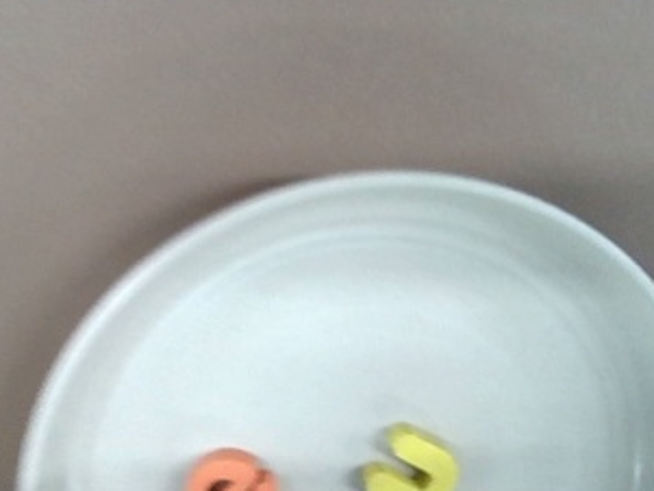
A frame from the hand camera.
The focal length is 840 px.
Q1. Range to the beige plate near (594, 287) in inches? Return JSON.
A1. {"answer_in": 9.2}

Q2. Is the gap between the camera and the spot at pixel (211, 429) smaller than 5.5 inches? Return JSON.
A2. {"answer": false}

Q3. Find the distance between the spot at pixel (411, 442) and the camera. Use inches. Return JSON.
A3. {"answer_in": 9.6}

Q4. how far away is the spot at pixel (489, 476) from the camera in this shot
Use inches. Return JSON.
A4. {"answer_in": 10.0}

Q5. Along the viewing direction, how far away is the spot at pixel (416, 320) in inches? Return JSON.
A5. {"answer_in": 9.5}

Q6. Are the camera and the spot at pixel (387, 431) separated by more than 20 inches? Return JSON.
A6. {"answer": false}

